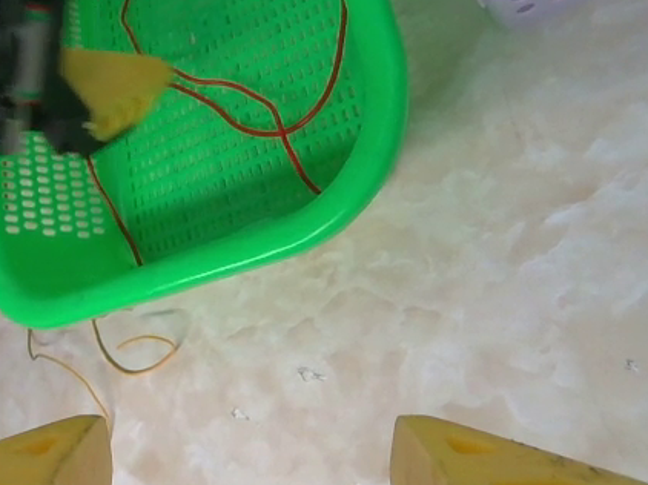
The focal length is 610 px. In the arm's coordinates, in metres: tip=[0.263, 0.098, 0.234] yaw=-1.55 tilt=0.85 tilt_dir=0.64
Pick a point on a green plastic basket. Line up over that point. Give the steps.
Green plastic basket: at (211, 198)
Where the gripper would land: (513, 377)
Offset right in the image ≈ -0.168 m
Offset up in the image ≈ 0.106 m
Image right, in the arm's axes = (cos(yaw), sin(yaw)) = (cos(-1.55), sin(-1.55)) = (0.021, -1.000)
Image up, in the arm's axes = (-sin(yaw), cos(yaw)) = (1.000, 0.021)
Move = offset right · image right + offset up · image up = -0.168 · (0.021, -1.000) + 0.106 · (1.000, 0.021) = (0.102, 0.170) m
New position = tip + move = (0.263, 0.098) + (0.102, 0.170) = (0.365, 0.268) m
Distance to move = √(0.102² + 0.170²) = 0.198 m
Lined up to begin with (within 0.02 m)? 0.198 ≥ 0.02, so no
